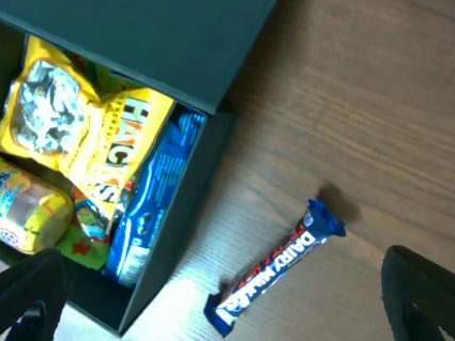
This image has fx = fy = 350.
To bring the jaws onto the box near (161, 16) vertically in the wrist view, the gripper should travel 5.4 centimetres up.
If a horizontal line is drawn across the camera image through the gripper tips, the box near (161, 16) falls above it.
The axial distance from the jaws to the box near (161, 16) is 18.4 centimetres.
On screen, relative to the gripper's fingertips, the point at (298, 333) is lower.
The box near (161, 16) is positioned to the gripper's left.
